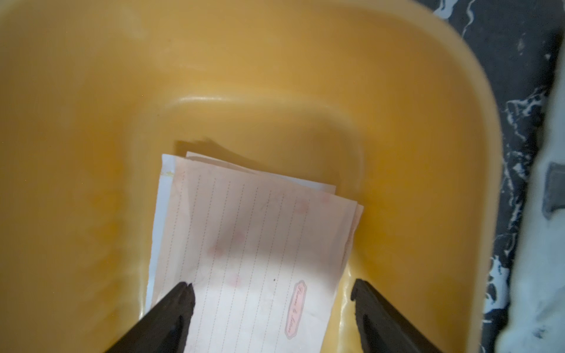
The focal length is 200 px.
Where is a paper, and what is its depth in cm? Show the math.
Position in the image: (257, 234)
Endpoints: (160, 244), (335, 293)
Size in the image = √((335 − 160)² + (293 − 244)²) = 182 px
Actual size ≈ 10.6 cm
Depth = focal length × actual size ÷ size in the image = 200 × 10.6 ÷ 182 = 11.6 cm
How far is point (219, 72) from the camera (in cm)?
9.6
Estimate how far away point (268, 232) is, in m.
0.12
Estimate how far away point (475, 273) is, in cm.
6.7
